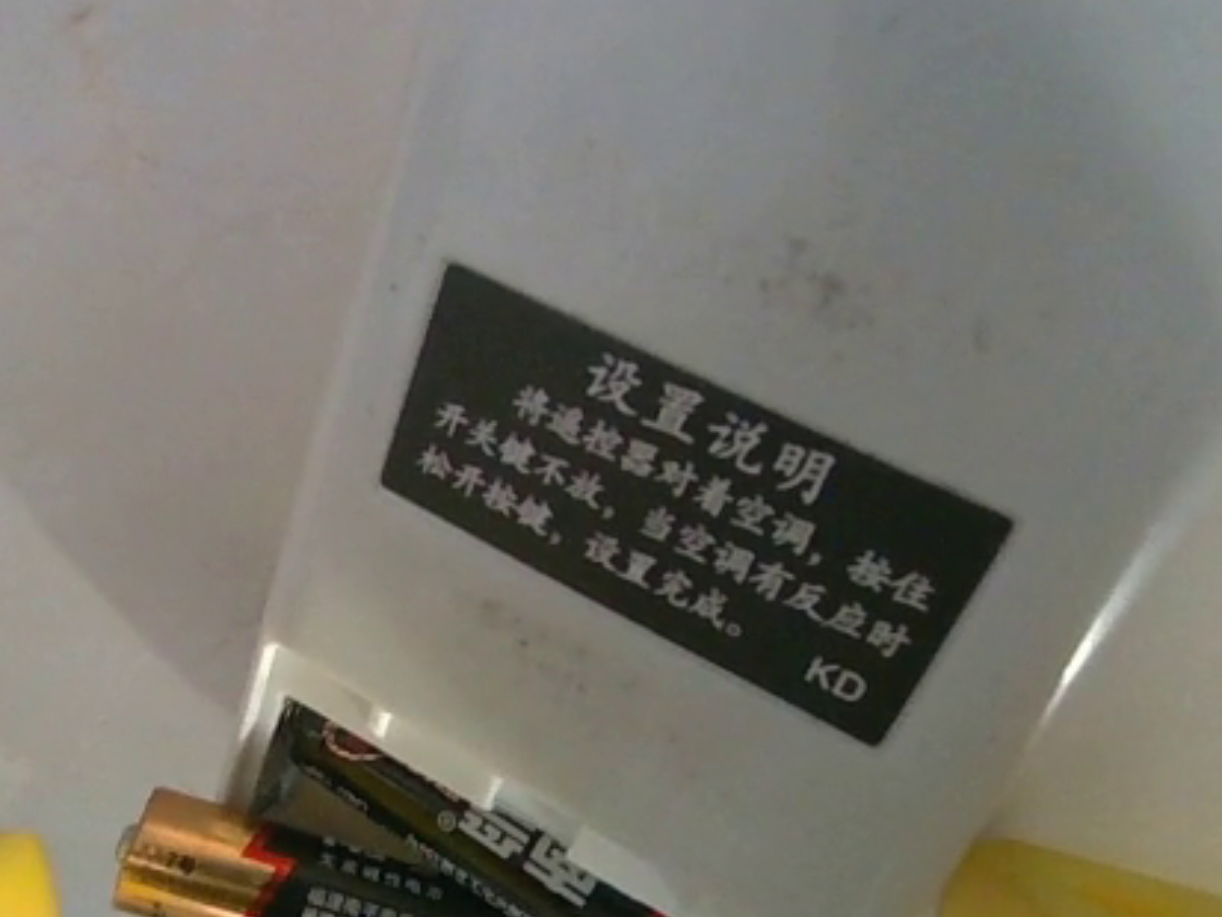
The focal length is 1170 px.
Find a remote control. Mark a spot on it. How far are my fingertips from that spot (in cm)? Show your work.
Where the fingertips would meet: at (499, 894), depth ≈ 9.4 cm
Remote control: at (726, 158), depth ≈ 6.5 cm
Ahead = object depth − fingertip depth = 6.5 − 9.4 = -2.9 cm
Right of the fingertips ≈ 1.2 cm
Down from the fingertips ≈ -5.2 cm
Straight-line distance = √(ahead² + right² + down²) = √((-2.9)² + 1.2² + (-5.2)²) = 6.1 cm
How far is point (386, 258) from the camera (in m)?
0.076
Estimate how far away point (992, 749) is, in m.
0.069
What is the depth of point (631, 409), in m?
0.071
